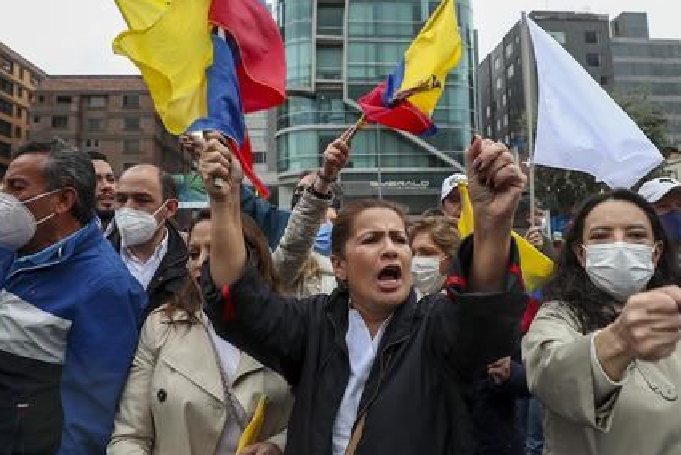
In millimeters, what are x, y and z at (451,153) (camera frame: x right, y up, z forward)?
(7443, 4984, 41915)

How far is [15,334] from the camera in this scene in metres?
2.32

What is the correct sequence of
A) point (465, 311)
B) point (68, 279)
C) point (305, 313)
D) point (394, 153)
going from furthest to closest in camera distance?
1. point (394, 153)
2. point (68, 279)
3. point (305, 313)
4. point (465, 311)

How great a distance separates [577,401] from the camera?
1.57 m

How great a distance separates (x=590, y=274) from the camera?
219cm

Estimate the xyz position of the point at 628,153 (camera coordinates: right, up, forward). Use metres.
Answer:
(1.59, 0.41, 3.42)

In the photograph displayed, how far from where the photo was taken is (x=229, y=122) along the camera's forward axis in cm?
255

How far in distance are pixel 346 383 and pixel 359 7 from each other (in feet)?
143

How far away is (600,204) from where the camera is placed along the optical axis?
7.64ft

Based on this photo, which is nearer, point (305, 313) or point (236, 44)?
point (305, 313)

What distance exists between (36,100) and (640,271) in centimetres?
7902

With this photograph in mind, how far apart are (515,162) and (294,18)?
142 ft

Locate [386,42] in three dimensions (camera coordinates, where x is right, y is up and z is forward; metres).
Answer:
(3.15, 12.43, 42.40)

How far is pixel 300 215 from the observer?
320 centimetres

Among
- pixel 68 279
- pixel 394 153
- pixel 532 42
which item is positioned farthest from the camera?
pixel 394 153

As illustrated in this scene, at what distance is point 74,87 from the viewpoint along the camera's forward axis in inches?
2816

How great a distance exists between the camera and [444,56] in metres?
4.69

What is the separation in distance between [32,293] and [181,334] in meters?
0.58

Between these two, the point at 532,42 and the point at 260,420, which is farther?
the point at 532,42

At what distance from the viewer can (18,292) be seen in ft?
7.84

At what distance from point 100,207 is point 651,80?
86.5 meters

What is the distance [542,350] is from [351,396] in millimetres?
587

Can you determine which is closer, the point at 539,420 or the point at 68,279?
the point at 68,279
